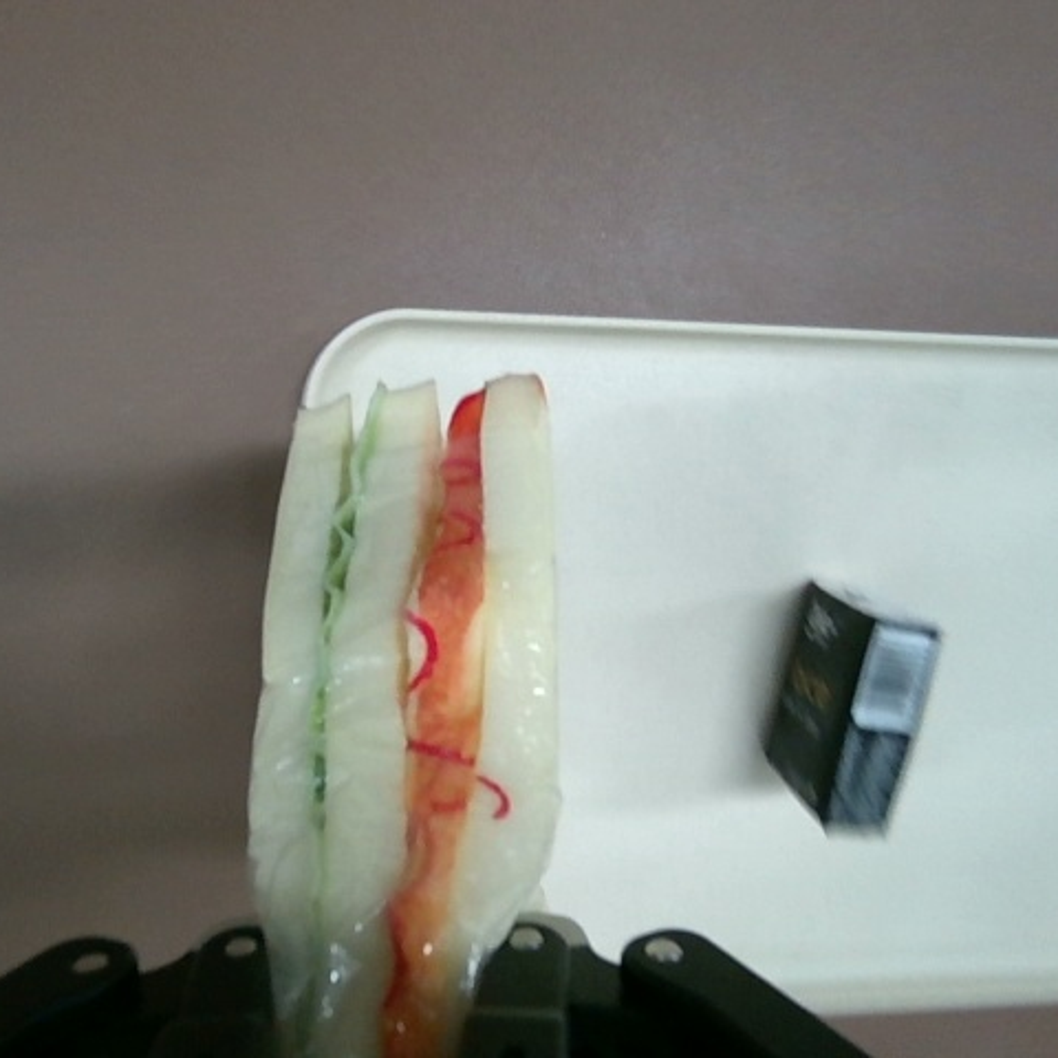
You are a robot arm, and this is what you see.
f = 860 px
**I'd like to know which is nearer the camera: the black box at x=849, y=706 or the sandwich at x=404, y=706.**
The sandwich.

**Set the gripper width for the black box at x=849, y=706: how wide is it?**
Roughly 5.3 centimeters.

